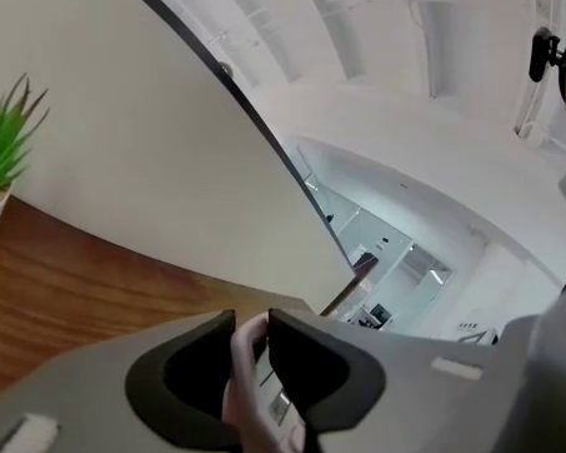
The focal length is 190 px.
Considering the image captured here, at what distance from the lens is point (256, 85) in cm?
424.0

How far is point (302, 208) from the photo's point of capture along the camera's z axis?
1.402ft

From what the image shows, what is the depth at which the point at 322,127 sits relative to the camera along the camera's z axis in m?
2.844

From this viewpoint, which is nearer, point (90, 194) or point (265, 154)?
point (90, 194)

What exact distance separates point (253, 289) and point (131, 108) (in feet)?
1.442

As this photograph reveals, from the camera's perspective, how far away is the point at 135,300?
16.6cm

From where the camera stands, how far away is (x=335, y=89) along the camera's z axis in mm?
2995

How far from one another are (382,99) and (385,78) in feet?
1.518

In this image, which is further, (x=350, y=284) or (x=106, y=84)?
(x=350, y=284)

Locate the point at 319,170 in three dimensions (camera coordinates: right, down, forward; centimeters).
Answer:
(86.4, -129.7, 432.5)

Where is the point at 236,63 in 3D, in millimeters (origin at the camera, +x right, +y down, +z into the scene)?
(-1028, -4063, 3680)

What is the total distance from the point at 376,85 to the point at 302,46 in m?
1.554

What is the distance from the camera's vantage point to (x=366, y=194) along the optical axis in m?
3.821

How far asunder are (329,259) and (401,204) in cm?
334.5

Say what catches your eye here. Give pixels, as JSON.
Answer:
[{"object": "calculator", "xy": [250, 384]}]

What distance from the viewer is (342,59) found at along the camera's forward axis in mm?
2591

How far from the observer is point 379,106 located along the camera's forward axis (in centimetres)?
241.4

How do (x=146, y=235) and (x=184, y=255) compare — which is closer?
(x=146, y=235)
